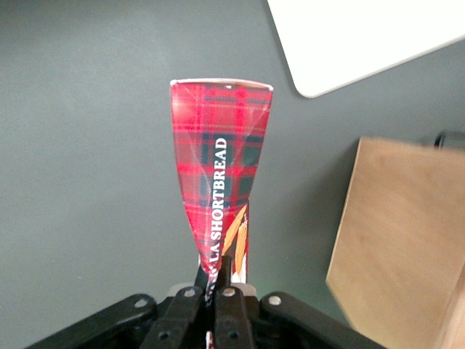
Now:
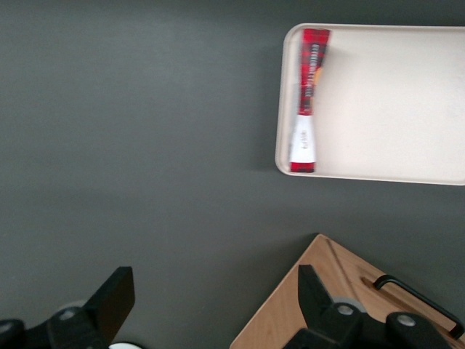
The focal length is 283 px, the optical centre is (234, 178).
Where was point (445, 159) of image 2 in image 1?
[443, 16]
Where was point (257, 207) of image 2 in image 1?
[297, 139]
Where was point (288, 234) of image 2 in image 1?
[335, 151]
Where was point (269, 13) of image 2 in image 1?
out of view
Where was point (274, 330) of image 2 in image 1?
[365, 233]
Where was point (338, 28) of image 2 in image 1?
out of view
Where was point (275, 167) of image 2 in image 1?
[298, 95]
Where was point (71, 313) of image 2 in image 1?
on the gripper
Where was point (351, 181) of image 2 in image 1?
[369, 76]
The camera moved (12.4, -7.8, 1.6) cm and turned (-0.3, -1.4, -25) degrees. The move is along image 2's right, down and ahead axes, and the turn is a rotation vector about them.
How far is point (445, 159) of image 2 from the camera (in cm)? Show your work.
Same point in image 1: (443, 16)
Lens distortion: small
Without the rotation = (443, 16) rotated by (0.3, 1.4, 25) degrees = (505, 118)
Shift in x = 505 − 445 = 60 px
Pixels from centre = 505 − 234 = 271 px
Depth = (focal length × move right − pixels from centre × move ahead) ÷ shift = (283 × 12.4 − 271 × 1.6) ÷ 60 = (3509.2 − 433.6) ÷ 60 = 3075.6 ÷ 60 = 51.3 cm
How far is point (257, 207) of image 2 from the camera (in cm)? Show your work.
Same point in image 1: (297, 139)
Lens distortion: small
Without the rotation = (297, 139) rotated by (0.3, 1.4, 25) degrees = (315, 169)
Shift in x = 315 − 257 = 58 px
Pixels from centre = 315 − 234 = 81 px
Depth = (focal length × move right − pixels from centre × move ahead) ÷ shift = (283 × 12.4 − 81 × 1.6) ÷ 58 = (3509.2 − 129.6) ÷ 58 = 3379.6 ÷ 58 = 58.3 cm
